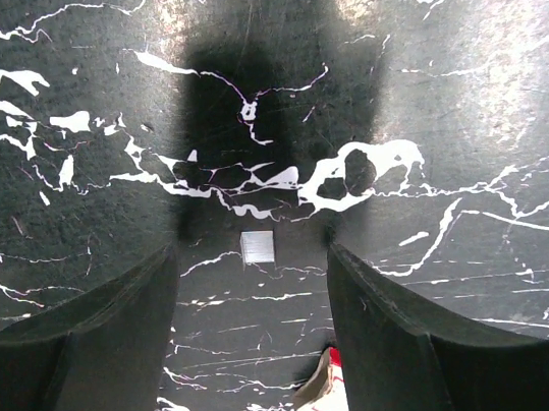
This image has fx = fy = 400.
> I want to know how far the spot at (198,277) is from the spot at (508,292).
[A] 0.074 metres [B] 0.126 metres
B
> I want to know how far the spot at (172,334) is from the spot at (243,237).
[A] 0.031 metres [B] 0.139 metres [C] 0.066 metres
C
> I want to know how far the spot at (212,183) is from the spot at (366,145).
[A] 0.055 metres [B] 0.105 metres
A
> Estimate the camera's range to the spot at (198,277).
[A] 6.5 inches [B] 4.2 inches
A
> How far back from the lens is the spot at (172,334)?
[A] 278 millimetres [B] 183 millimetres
B
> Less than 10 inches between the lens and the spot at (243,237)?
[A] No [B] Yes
B
